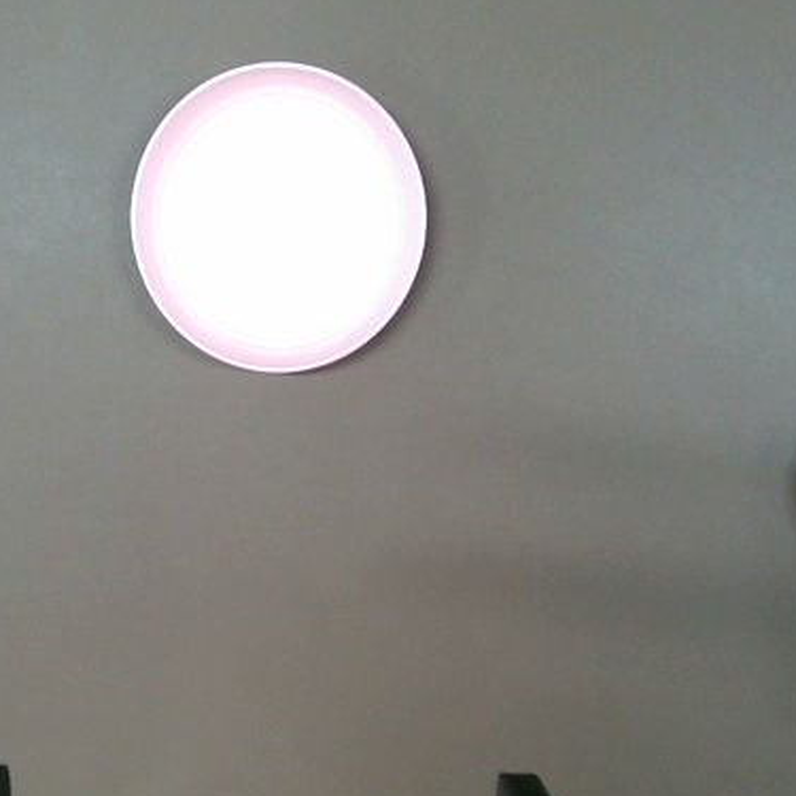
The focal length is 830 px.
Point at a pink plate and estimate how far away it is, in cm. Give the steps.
Position in the image: (279, 213)
Edge pixels: (279, 64), (279, 370)
Apparent size = 370 − 64 = 306 px
Real size ≈ 19.7 cm
Distance from the camera = focal length × real size ÷ apparent size = 830 × 19.7 ÷ 306 = 53.4 cm
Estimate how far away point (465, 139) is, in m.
0.553
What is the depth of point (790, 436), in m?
0.594
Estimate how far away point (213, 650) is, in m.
0.654
